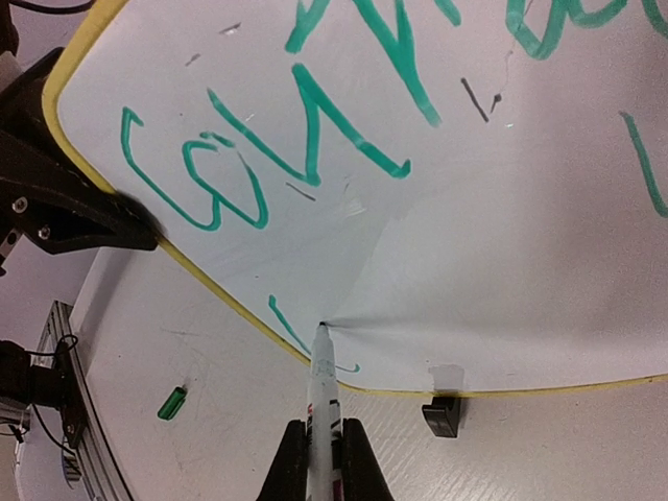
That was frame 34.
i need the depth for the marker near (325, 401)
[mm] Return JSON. {"answer_mm": 100}
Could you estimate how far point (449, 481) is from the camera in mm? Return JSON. {"answer_mm": 171}
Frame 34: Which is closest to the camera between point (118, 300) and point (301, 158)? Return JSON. {"answer": "point (301, 158)"}
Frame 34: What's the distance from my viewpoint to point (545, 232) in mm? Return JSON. {"answer_mm": 75}
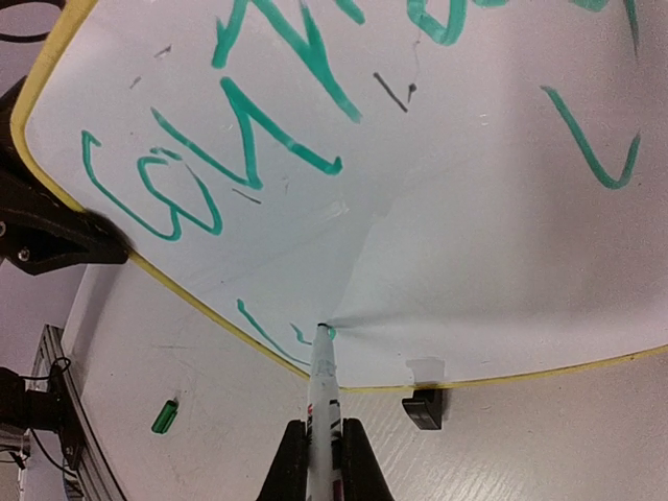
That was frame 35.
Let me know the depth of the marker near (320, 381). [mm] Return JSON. {"answer_mm": 108}
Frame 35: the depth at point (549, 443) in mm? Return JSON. {"answer_mm": 148}
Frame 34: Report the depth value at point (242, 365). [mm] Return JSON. {"answer_mm": 285}
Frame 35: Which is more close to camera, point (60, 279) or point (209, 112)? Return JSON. {"answer": "point (209, 112)"}
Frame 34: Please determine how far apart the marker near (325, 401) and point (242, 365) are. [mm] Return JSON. {"answer_mm": 204}
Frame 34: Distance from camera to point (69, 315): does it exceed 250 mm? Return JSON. {"answer": true}
